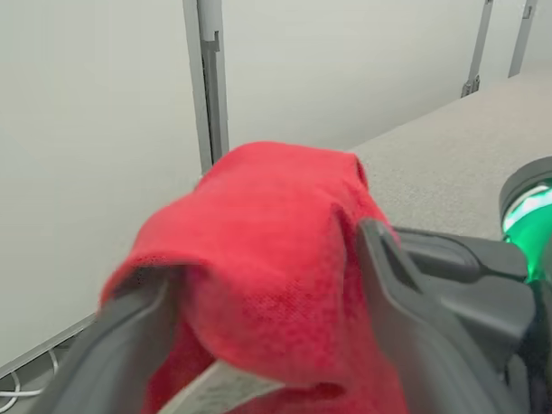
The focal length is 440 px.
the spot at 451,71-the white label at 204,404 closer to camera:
white label at 204,404
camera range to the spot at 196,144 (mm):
806
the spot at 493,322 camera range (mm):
97
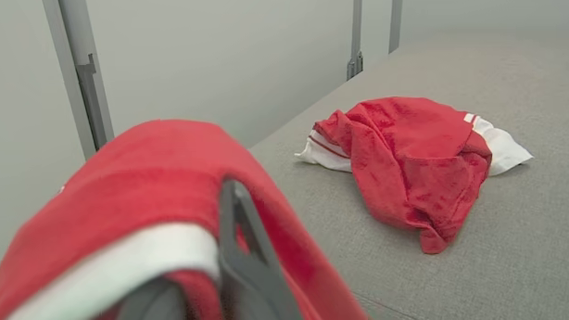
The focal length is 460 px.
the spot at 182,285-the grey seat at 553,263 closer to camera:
spot at 182,285
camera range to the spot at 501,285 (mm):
437
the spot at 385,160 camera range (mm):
520
